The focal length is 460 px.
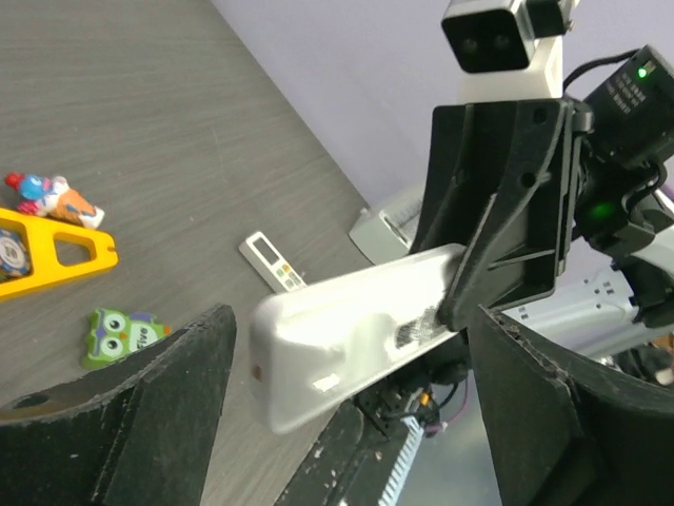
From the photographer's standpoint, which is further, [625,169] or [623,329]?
[623,329]

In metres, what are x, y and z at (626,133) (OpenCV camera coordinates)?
(0.176, -0.073, 0.264)

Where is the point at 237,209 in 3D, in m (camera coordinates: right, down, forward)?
(-0.132, -0.059, 0.622)

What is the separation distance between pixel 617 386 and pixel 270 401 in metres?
0.10

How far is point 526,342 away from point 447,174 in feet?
0.50

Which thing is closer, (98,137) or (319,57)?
(98,137)

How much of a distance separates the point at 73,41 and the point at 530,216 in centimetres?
59.6

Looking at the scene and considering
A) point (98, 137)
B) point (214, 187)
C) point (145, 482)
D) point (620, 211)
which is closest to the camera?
point (145, 482)

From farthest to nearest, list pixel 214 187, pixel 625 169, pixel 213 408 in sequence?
1. pixel 214 187
2. pixel 625 169
3. pixel 213 408

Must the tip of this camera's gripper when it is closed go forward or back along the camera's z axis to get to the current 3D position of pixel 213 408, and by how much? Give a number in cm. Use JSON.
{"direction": "back", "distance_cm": 2.8}

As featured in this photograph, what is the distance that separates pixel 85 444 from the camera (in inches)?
2.59

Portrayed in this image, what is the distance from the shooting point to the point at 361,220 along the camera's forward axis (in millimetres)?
774

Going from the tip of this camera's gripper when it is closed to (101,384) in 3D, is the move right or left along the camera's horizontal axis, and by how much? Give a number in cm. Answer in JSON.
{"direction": "left", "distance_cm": 4.9}

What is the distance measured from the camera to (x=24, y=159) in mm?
458

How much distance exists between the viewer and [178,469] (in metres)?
0.10

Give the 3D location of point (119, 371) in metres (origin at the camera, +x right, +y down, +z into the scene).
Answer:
(-0.042, 0.023, 0.092)

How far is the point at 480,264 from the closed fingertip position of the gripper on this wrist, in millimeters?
78

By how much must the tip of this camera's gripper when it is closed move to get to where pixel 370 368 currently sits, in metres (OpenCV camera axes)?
(0.005, 0.023, 0.016)

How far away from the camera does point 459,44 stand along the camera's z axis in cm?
23.9

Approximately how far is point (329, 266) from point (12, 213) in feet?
1.30

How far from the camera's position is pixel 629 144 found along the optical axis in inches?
10.44

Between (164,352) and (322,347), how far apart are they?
56 millimetres

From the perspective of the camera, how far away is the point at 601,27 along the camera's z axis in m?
0.64

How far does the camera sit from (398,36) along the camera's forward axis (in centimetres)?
76.6

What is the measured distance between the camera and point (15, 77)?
498mm

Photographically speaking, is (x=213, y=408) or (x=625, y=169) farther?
(x=625, y=169)

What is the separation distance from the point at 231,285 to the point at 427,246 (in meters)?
0.37
